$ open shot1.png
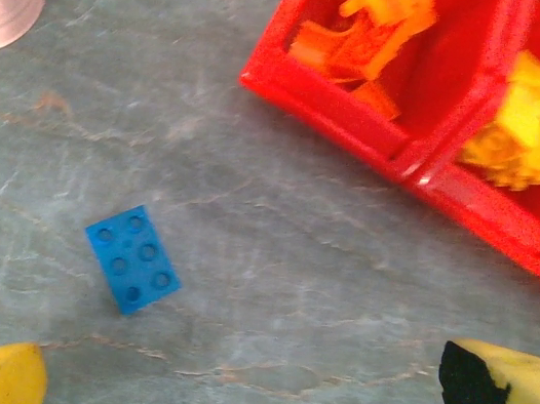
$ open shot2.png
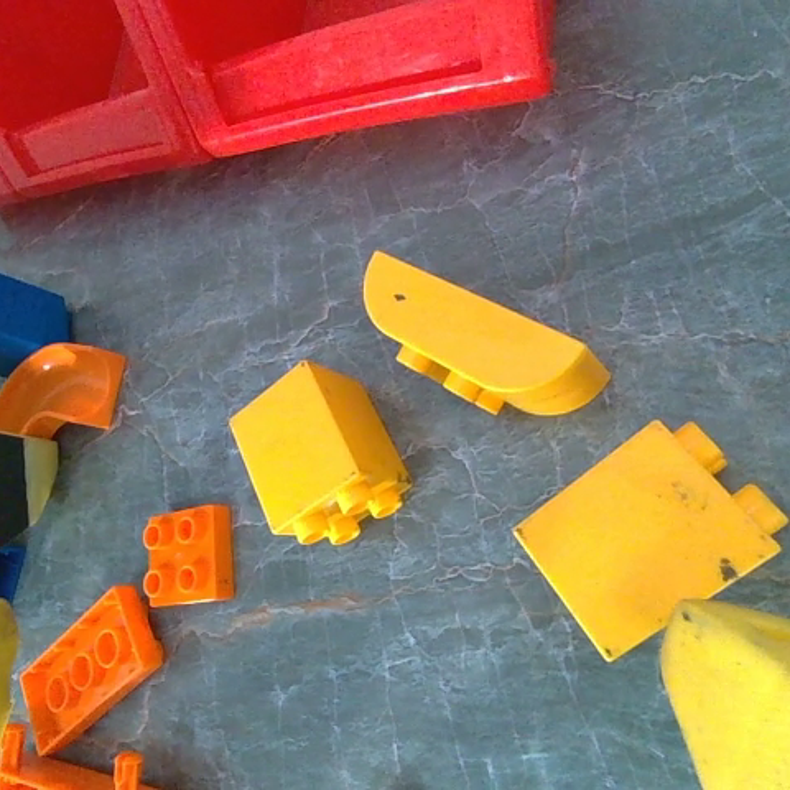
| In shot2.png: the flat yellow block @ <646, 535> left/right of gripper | Right |
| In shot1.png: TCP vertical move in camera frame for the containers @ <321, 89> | Up |
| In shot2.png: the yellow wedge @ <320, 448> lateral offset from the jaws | Left 0.5 cm |
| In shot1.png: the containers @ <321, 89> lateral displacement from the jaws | Right 4.6 cm |
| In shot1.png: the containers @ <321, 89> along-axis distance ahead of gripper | 17.0 cm |
